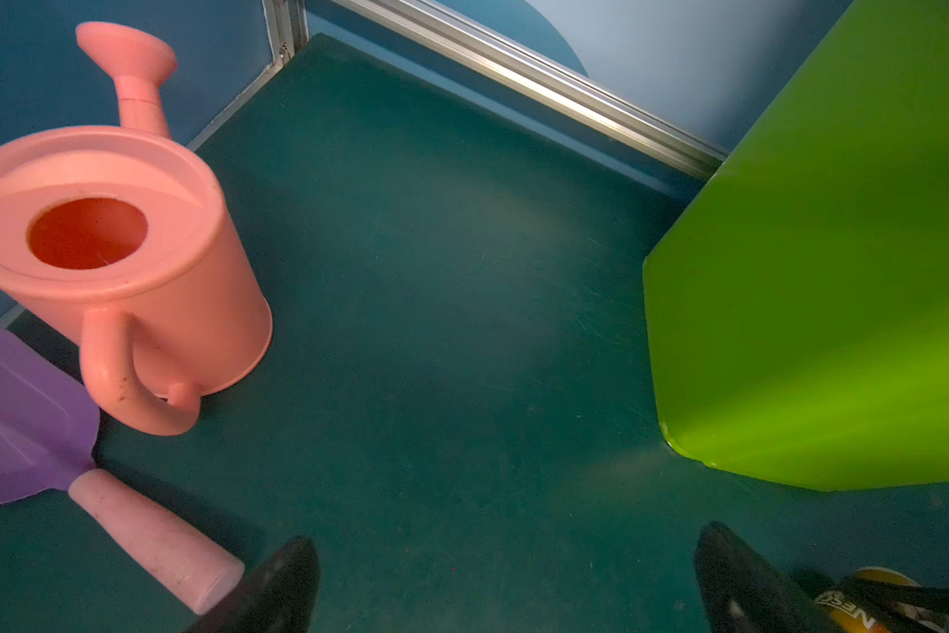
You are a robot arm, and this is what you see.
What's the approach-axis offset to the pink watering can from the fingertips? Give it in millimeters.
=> 128 millimeters.
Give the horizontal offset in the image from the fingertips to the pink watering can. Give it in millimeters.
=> Left 194 millimeters.
